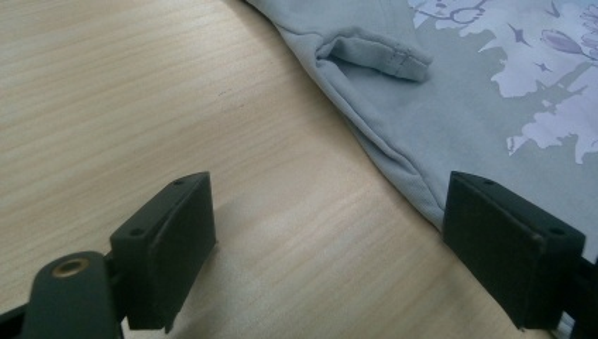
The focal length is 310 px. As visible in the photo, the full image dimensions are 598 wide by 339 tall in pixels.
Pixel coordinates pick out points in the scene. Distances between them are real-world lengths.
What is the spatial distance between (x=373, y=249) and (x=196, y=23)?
0.459ft

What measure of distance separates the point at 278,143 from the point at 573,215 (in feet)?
0.39

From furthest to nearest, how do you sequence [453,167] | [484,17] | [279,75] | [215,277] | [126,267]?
1. [484,17]
2. [279,75]
3. [453,167]
4. [215,277]
5. [126,267]

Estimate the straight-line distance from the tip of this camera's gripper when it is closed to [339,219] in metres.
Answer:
0.01

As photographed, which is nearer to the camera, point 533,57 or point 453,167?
point 453,167

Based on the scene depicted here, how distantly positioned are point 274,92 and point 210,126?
33mm

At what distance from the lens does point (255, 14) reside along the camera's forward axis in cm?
16.5

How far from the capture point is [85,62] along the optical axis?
0.14 meters

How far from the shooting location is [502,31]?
16.7cm

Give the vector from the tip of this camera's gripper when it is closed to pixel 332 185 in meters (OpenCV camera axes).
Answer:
(0.003, -0.001, 0.005)

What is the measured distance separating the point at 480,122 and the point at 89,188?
16.0cm

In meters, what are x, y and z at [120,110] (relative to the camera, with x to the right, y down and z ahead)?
(-0.075, -0.025, 0.128)

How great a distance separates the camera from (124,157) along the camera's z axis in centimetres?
11.7

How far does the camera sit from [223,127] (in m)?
0.13

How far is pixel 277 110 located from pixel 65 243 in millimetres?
90

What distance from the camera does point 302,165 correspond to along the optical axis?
121mm

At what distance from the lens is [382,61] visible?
0.14 meters

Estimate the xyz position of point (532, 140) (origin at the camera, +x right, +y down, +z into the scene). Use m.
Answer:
(0.102, -0.013, 0.132)

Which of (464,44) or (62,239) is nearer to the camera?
(62,239)

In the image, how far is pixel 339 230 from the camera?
11.0 centimetres

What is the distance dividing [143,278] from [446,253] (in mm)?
96

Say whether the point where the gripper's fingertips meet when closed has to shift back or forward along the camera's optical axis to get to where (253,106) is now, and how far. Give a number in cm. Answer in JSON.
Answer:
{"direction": "forward", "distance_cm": 2.0}

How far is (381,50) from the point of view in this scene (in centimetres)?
13.4

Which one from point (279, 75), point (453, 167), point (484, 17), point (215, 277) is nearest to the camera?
point (215, 277)

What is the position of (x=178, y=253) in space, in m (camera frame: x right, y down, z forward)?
(-0.028, 0.019, 0.070)

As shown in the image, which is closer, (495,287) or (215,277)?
(495,287)

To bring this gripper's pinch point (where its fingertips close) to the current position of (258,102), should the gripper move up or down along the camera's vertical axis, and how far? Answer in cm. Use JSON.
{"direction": "up", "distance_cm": 3.7}
